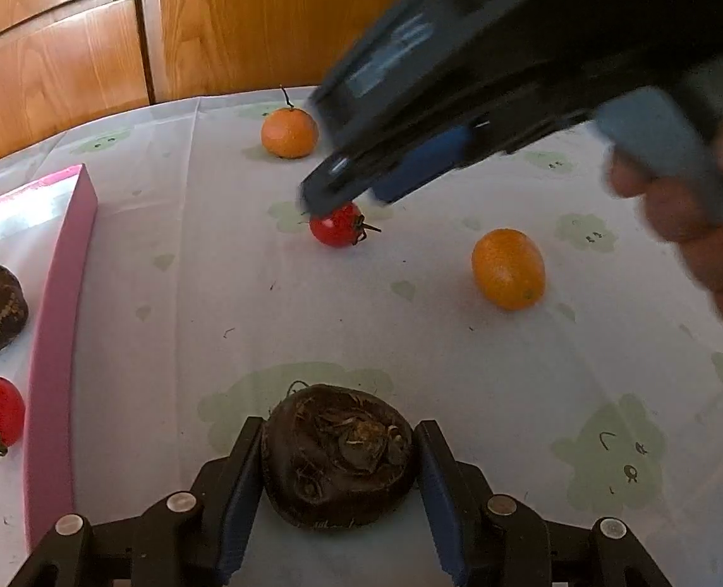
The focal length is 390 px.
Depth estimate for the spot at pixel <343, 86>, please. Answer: 7.2 cm
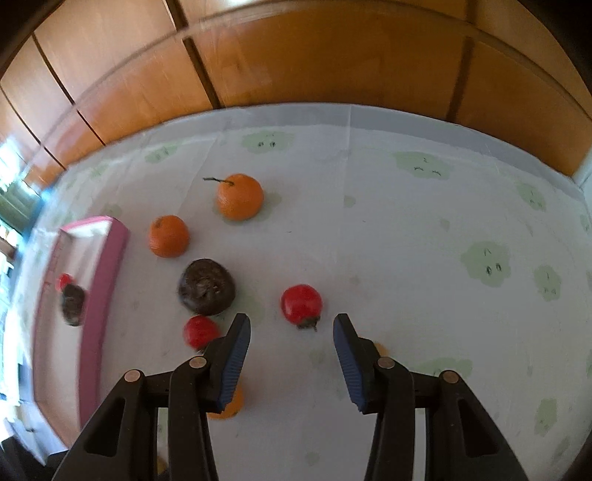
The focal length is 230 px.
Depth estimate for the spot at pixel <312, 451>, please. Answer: 11.6 cm
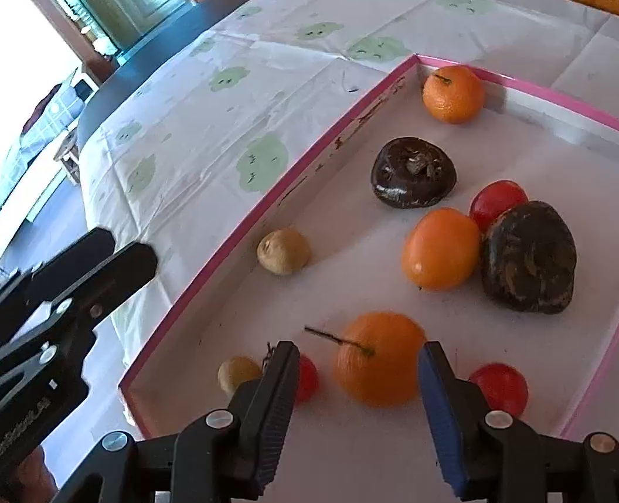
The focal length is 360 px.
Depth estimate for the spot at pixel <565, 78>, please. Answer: 20.0 cm
